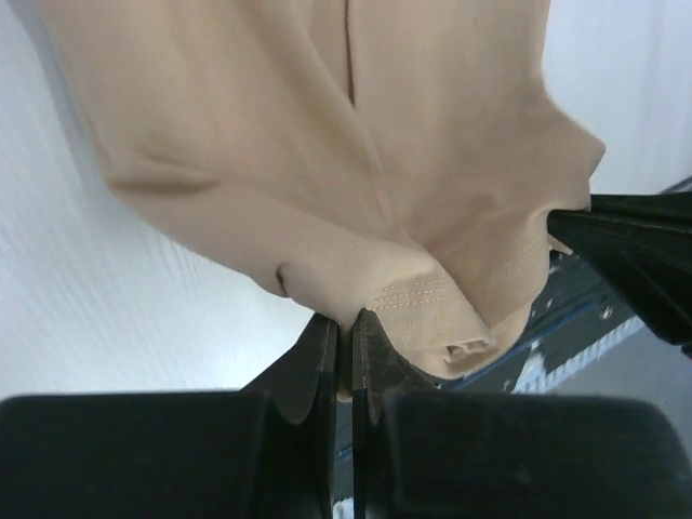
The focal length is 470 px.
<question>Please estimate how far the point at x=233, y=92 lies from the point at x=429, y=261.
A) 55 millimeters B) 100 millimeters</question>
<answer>B</answer>
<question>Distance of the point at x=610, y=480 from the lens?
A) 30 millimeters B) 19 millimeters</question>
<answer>A</answer>
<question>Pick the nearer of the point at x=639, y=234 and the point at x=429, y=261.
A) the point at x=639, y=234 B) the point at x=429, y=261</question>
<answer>B</answer>
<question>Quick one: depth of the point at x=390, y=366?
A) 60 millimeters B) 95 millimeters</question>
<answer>B</answer>
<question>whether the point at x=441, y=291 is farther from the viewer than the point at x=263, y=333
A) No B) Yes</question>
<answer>A</answer>
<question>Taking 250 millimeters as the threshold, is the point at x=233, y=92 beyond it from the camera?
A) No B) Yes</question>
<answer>A</answer>
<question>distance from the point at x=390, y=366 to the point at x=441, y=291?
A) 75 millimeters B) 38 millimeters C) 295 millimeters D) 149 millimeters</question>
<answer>A</answer>
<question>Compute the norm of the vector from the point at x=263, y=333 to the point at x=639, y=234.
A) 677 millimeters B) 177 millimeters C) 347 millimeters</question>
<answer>B</answer>
